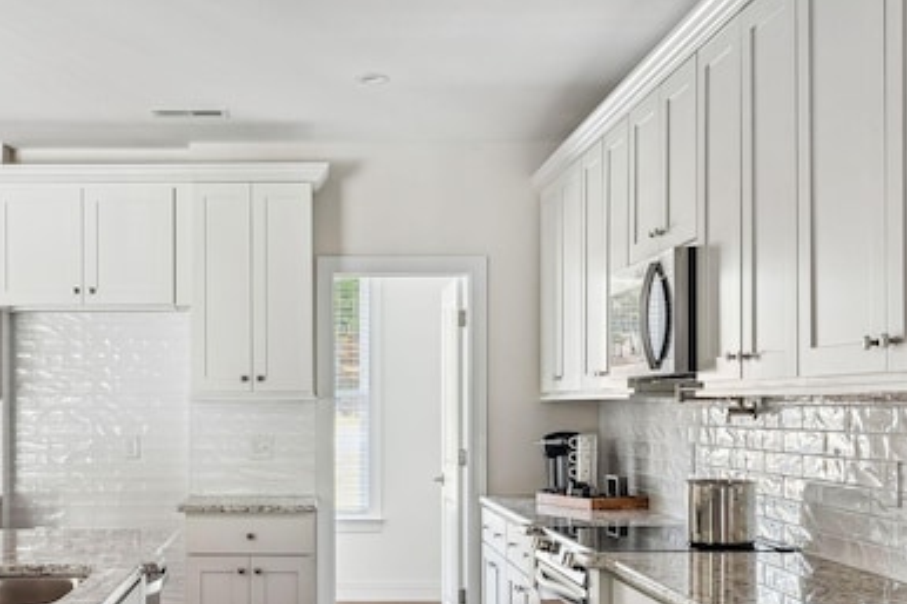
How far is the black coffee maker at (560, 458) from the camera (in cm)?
502.3
